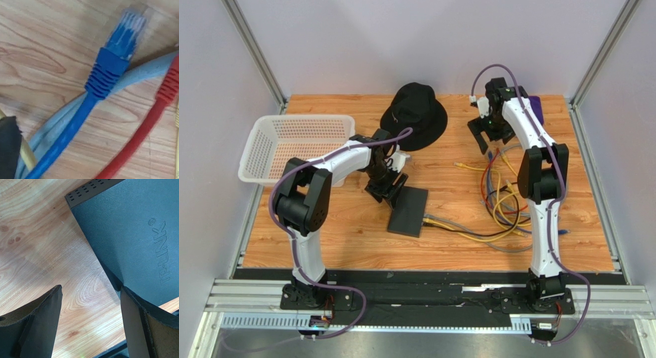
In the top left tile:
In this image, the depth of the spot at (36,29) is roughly 18 cm.
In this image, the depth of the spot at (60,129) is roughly 22 cm.
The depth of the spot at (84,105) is 20 cm.
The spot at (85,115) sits 20 cm from the camera.
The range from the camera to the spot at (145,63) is 19 cm.
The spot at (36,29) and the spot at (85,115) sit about 5 cm from each other.
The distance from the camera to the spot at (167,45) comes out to 19 cm.
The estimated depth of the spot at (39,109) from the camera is 21 cm.
